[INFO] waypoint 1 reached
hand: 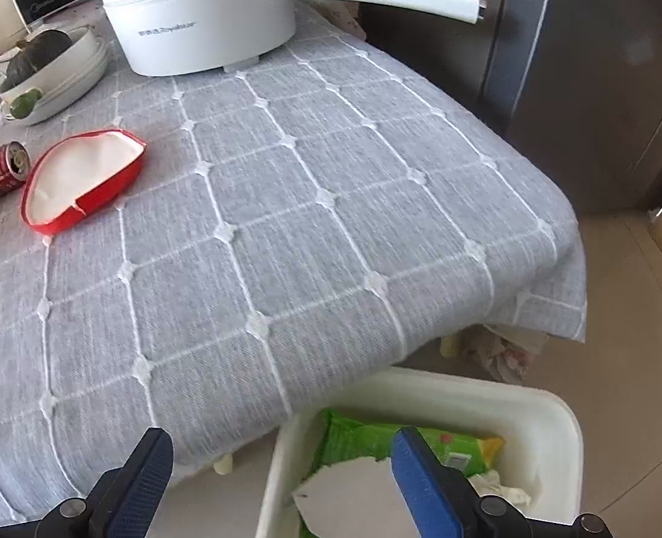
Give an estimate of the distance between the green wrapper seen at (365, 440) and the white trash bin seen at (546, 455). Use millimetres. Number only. 155
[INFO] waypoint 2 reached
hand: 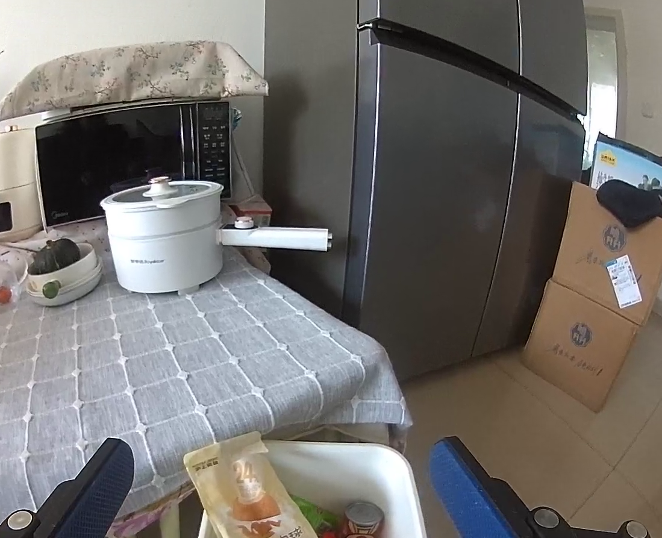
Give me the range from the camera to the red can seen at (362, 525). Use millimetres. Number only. 382
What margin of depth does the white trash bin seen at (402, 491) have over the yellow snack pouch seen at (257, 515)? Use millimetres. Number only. 60
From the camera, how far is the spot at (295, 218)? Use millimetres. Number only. 970
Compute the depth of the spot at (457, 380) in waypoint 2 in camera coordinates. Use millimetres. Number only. 964
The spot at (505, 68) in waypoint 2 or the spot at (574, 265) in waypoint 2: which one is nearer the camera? spot at (505, 68) in waypoint 2
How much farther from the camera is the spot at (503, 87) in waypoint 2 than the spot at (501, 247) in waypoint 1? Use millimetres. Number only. 494
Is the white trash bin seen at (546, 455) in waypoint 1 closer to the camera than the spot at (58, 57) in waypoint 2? yep
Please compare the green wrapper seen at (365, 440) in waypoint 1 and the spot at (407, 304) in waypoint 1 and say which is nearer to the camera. spot at (407, 304) in waypoint 1
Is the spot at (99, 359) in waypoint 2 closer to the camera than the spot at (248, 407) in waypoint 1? nope
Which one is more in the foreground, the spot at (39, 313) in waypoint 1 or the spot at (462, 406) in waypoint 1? spot at (39, 313) in waypoint 1
